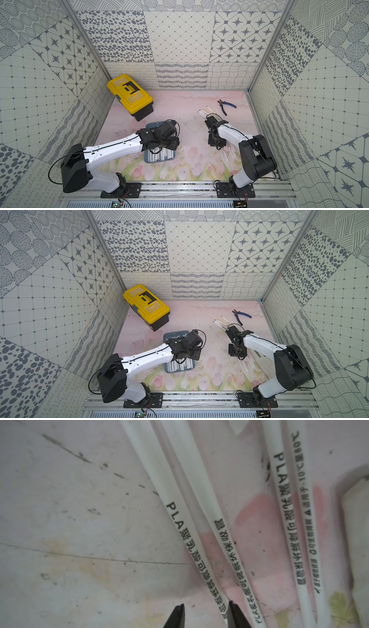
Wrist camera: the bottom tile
### How far is the white glove at pixel column 368, row 560 in front of your fingers, counting only the direction they point in meters? Number only.
0.025

### Side of the white glove at pixel column 368, row 560 with respect to the end effector: left or right?
right

